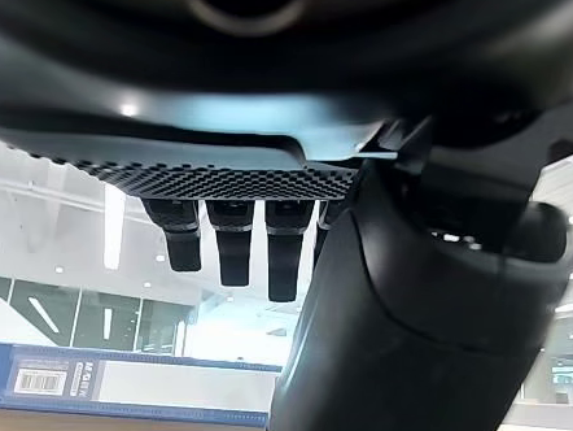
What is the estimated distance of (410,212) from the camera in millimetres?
58

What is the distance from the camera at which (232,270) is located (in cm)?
17.3

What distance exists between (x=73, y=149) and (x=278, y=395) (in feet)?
0.202

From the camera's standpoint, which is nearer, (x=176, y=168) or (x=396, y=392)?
(x=396, y=392)

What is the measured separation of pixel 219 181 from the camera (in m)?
0.090

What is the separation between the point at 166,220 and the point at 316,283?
0.083 m

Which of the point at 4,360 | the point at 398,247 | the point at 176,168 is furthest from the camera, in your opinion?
the point at 4,360

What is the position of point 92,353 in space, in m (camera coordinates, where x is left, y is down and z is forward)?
(0.121, 0.086, 0.232)

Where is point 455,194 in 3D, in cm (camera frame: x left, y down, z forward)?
(-2.4, -0.3, 5.7)

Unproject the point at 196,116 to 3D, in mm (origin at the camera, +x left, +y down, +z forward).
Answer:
(13, -14, 59)

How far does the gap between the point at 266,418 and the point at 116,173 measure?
0.654 ft

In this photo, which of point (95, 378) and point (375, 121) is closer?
point (375, 121)

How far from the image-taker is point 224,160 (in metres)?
0.073

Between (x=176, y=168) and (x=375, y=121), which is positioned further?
(x=176, y=168)

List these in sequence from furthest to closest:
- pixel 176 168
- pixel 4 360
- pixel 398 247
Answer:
pixel 4 360 > pixel 176 168 > pixel 398 247

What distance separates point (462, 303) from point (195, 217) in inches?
4.22

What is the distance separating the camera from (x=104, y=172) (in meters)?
0.081

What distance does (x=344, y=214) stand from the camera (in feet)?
0.227

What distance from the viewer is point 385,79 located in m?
0.053

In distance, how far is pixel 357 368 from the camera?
6.2cm

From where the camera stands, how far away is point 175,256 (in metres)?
0.164

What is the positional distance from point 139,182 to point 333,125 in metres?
0.051

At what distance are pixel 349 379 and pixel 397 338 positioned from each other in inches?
0.44
